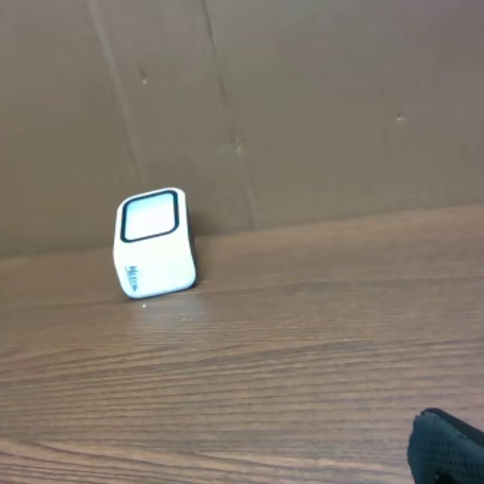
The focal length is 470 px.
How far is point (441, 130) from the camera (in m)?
0.529
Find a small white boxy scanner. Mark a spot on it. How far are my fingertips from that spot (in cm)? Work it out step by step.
Where the fingertips would meet: at (187, 430), depth: about 9.5 cm
Small white boxy scanner: at (155, 253), depth: about 52.9 cm
Forward = object depth - fingertip depth = 52.9 - 9.5 = 43.4 cm
Right of the fingertips: about -3.7 cm
Down from the fingertips: about -4.0 cm
Straight-line distance = sqrt(forward^2 + right^2 + down^2) = sqrt(43.4^2 + (-3.7)^2 + (-4.0)^2) = 43.7 cm
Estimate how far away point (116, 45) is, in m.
0.594
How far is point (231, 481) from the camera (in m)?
0.300
